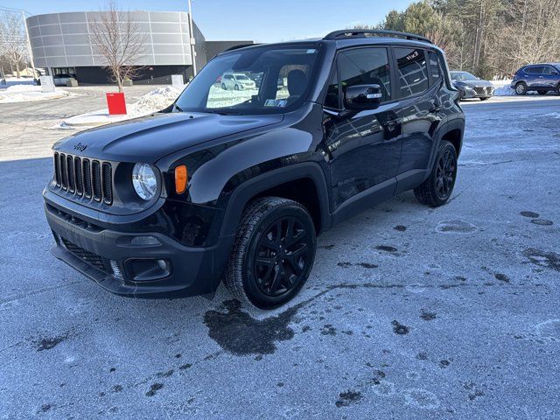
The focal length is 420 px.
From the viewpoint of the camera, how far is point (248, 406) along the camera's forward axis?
7.16 feet

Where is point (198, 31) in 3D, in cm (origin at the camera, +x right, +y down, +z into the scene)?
(-1267, -2771, 6531)

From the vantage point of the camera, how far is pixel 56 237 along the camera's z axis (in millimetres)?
3215

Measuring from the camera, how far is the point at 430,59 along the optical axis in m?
4.71

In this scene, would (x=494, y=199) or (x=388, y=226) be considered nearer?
(x=388, y=226)

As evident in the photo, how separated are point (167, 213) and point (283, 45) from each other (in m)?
2.10

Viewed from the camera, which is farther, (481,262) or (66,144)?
(481,262)

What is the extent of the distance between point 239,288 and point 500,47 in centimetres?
4467

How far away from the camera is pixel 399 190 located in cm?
426

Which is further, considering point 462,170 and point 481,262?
point 462,170

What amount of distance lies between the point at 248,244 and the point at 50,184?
1.72 metres

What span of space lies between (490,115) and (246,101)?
1351 cm

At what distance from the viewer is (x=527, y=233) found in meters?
4.30

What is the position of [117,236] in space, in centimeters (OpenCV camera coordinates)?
(-93, 15, 242)

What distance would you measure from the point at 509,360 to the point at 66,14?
216ft

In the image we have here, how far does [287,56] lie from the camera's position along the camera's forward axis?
356 centimetres

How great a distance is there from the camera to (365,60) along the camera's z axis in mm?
3695

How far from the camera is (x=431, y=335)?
269 centimetres

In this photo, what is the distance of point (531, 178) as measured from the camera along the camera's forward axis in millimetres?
6398

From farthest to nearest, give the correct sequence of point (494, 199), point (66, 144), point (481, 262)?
point (494, 199) > point (481, 262) > point (66, 144)

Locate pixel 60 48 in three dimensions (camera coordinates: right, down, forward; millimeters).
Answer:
(-29251, -21544, 56281)

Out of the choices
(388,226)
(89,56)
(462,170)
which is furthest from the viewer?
(89,56)

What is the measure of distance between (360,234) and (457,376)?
2190 millimetres
